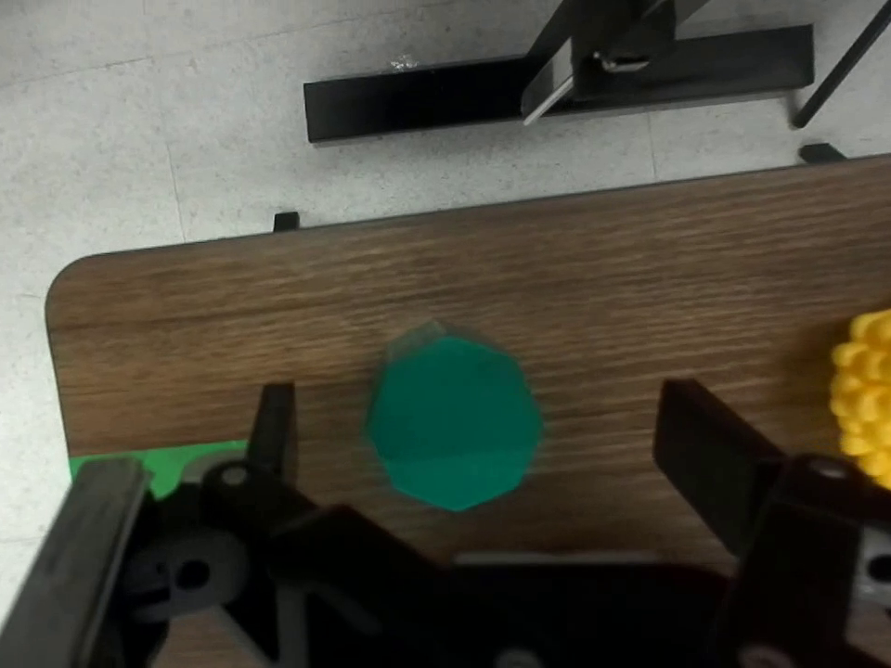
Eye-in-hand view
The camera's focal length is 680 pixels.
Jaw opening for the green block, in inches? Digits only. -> 1.5
